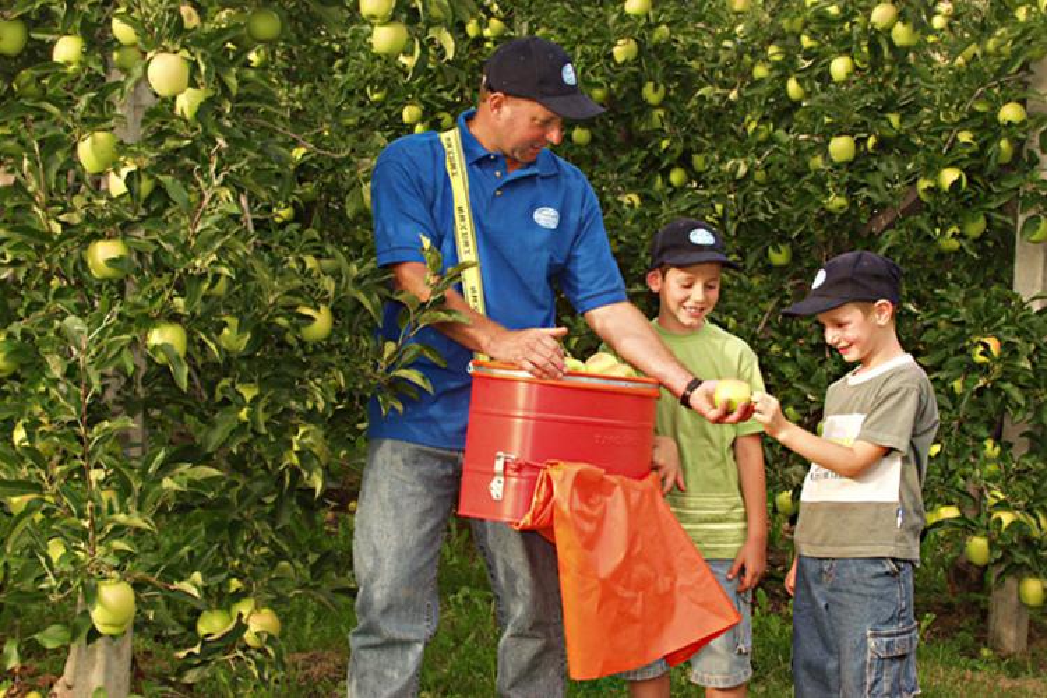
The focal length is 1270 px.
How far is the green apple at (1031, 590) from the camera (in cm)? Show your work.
Edge pixels: (1033, 576), (1033, 608)
True size: about 10.4 cm
Size in the image = 608 - 576 = 32 px
Distance = focal length * true size / size in the image = 1270 * 10.4 / 32 = 412.8 cm
